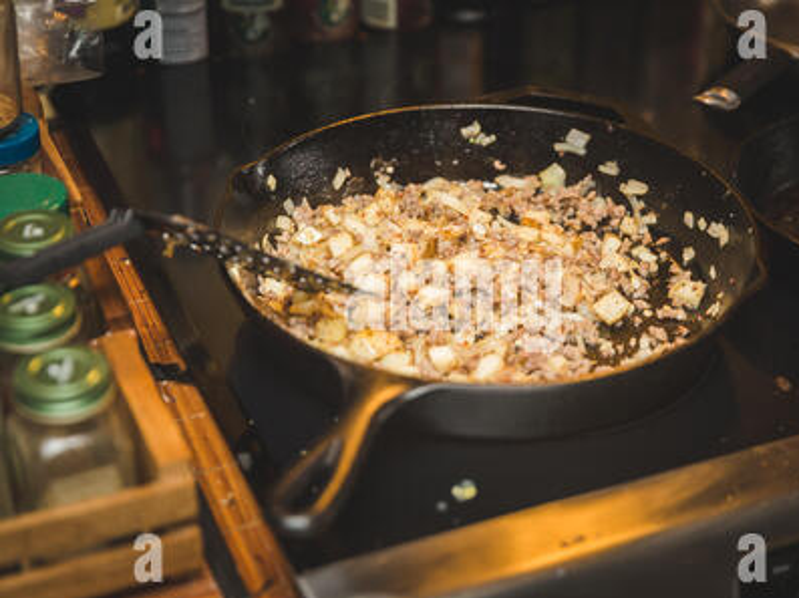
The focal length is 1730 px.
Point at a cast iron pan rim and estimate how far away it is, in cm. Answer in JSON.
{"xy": [451, 385], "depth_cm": 85.4}
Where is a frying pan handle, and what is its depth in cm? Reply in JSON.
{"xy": [568, 103], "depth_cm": 114.7}
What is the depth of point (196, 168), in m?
1.134
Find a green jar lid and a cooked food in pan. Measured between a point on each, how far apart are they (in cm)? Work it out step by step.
Green jar lid: pixel (63, 385), depth ≈ 79.2 cm
Cooked food in pan: pixel (488, 280), depth ≈ 100.7 cm
Difference in the image plane ≈ 20.5 cm
Depth difference = 100.7 − 79.2 = 21.5 cm
Total distance = √(difference in the image plane² + depth difference²) = √(20.5² + 21.5²) = 29.7 cm
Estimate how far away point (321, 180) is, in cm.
108.0
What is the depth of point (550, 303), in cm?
100.3
